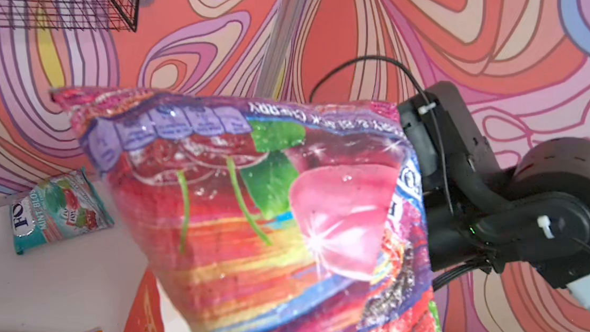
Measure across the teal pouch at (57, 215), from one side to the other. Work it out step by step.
Actual size ~ 10.2 cm
Opposite edges: (47, 181), (65, 239)
Size in pixels = sqrt((65 - 47)**2 + (239 - 181)**2) = 61 px
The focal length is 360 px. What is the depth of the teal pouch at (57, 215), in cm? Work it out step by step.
Depth = focal length * actual size / size in pixels = 360 * 10.2 / 61 = 60.2 cm
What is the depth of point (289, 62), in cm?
83.9
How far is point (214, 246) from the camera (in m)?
0.073
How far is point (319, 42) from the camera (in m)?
0.756
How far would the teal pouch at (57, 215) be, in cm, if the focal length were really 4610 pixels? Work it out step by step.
Depth = focal length * actual size / size in pixels = 4610 * 10.2 / 61 = 770.9 cm
